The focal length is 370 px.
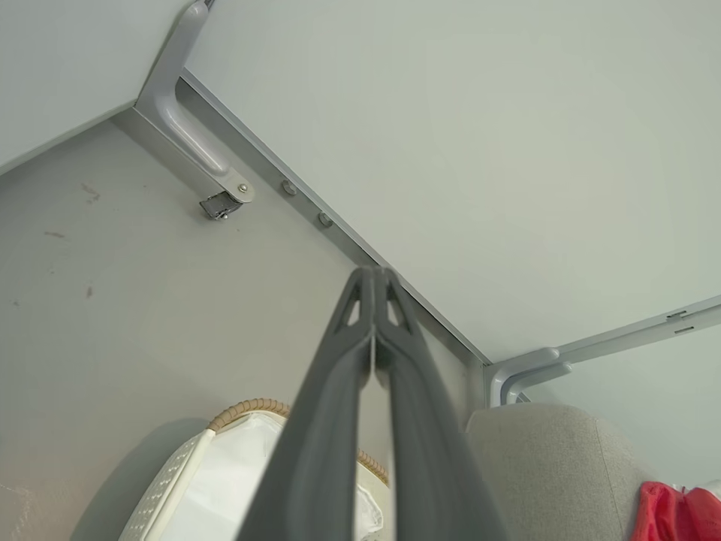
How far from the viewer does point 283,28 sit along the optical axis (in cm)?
50.9

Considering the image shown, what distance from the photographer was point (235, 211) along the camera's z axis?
644mm

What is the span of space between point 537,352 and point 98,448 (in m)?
0.838

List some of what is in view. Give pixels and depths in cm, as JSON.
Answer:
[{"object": "red scrap", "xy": [685, 514], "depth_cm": 45.9}]

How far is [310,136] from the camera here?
0.616m

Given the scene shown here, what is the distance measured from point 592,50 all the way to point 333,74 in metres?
0.350

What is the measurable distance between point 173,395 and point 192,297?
0.136m

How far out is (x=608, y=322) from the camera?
75.3cm

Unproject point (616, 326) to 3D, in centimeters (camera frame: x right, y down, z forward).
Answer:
(53.7, 11.7, 75.5)

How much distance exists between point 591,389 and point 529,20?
0.865 meters

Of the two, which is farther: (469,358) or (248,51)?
(469,358)

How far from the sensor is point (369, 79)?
0.532m

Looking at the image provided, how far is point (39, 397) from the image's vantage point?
1.200 ft

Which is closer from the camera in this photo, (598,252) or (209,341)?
(209,341)

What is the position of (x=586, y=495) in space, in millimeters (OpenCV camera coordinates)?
(303, 303, 484)

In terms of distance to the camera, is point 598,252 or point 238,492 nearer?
point 238,492

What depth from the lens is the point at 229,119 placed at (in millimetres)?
630

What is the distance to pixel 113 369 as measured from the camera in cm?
42.2
